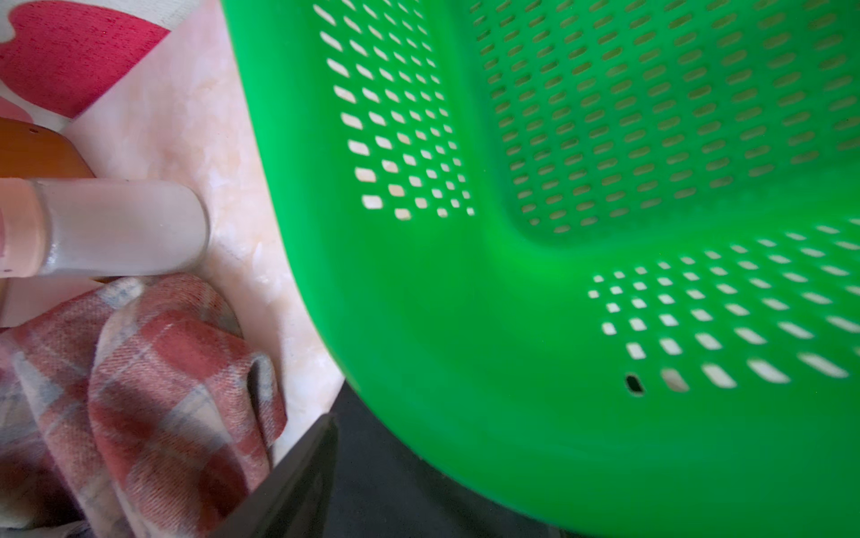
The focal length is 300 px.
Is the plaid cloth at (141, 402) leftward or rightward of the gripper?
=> left
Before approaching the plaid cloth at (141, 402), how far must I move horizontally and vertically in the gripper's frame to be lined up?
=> left: 18.6 centimeters / down: 7.3 centimeters
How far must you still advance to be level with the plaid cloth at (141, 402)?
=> roughly 7.0 centimeters
